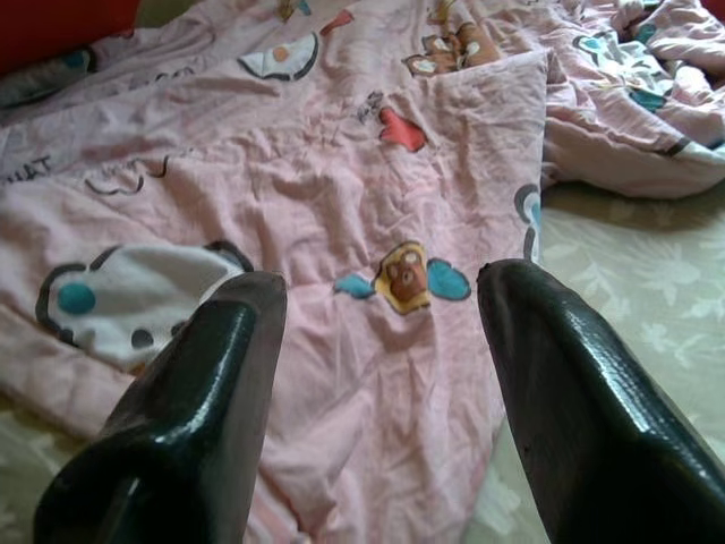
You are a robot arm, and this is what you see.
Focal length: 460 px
What's the distance to the spot at (543, 249) from the camera position (cm)? A rough figure will do.
=> 49 centimeters
What's the distance to the spot at (65, 477) from the camera position (cm)? A rough figure will do.
=> 5 centimeters
What's the distance to the spot at (452, 347) from the camera position (cm)? A rough figure will do.
=> 37 centimeters
What's the distance to the spot at (461, 487) from the camera position (cm)? A rough figure will do.
=> 29 centimeters
What's the distance to the spot at (595, 86) from the camera position (cm)? A rough figure will do.
=> 59 centimeters
What's the distance to the spot at (440, 252) from the camera position (cm)? A rough figure will do.
=> 43 centimeters
